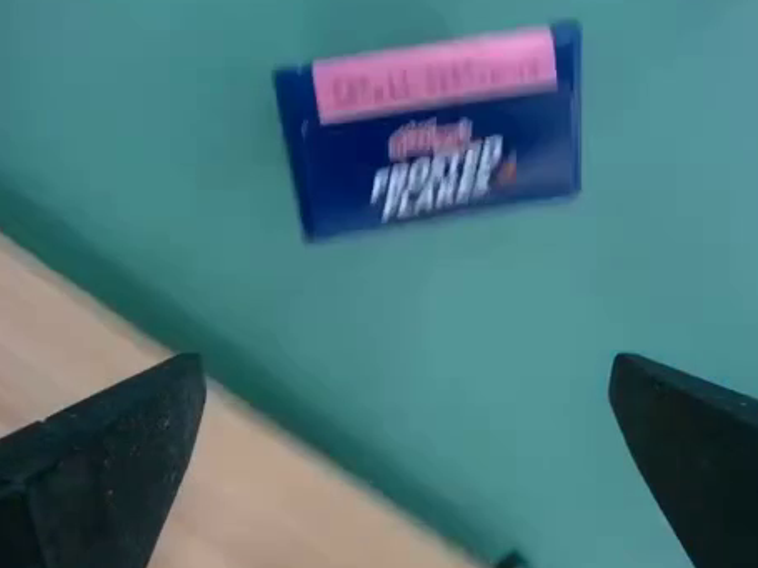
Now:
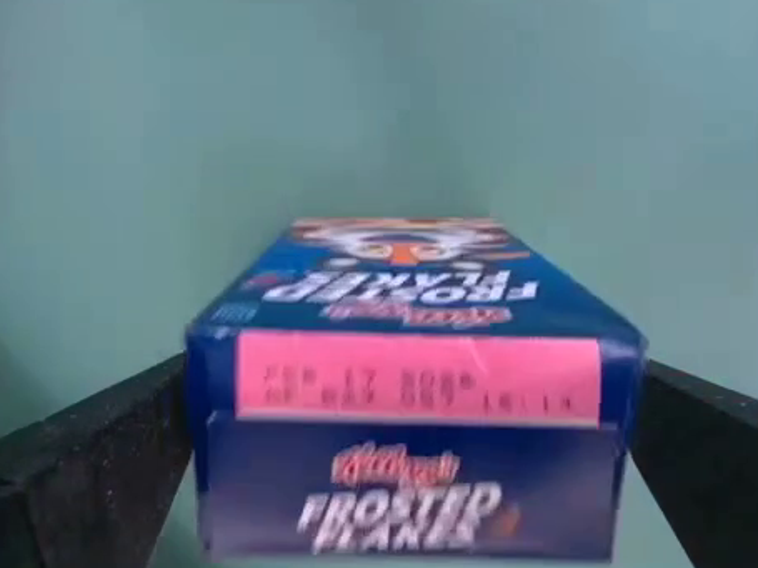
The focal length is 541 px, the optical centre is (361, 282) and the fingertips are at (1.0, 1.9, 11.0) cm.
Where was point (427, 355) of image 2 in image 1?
[439, 55]
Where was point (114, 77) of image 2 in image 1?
out of view
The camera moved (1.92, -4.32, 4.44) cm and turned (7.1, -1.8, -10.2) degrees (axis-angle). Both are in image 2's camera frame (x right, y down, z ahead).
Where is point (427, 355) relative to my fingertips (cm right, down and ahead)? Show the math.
In image 1: (439, 55)
Lens distortion: small
Corrected for the turn = (439, 55) rotated by (-7.1, 1.8, 10.2) degrees = (485, 147)
Disparity in y = 147 - 355 = -208 px
Pixels from centre = 147 - 282 = -135 px
Depth = (focal length × move down - pixels from centre × move ahead) / disparity = (541 × (-4.32) - (-135) × 4.44) / (-208) = (-2337.12 - (-599.4)) / (-208) = -1737.72 / (-208) = 8.4 cm
Right of the camera = (x - centre x) × depth / focal length = (427 - 361) × 8.4 / 541 = 1.0 cm
Down from the camera = (y - centre y) × depth / focal length = (355 - 282) × 8.4 / 541 = 1.1 cm
Offset = (right, down, depth) - fingertips = (1.0, 1.1, 8.4) - (1.0, 1.9, 11.0) = (0.0, -0.8, -2.6) cm
Between the fingers? maybe
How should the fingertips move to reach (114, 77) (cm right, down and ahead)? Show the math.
In image 1: out of view, so can't triangulate
Depth ≈ 19.6 cm
Right of the camera = (x - centre x) × depth / focal length = (114 - 361) × 19.6 / 541 = -8.9 cm
Down from the camera = (y - centre y) × depth / focal length = (77 - 282) × 19.6 / 541 = -7.4 cm
Offset = (right, down, depth) - fingertips = (-8.9, -7.4, 19.6) - (1.0, 1.9, 11.0) = (-9.9, -9.3, 8.6) cm
Between the fingers? no
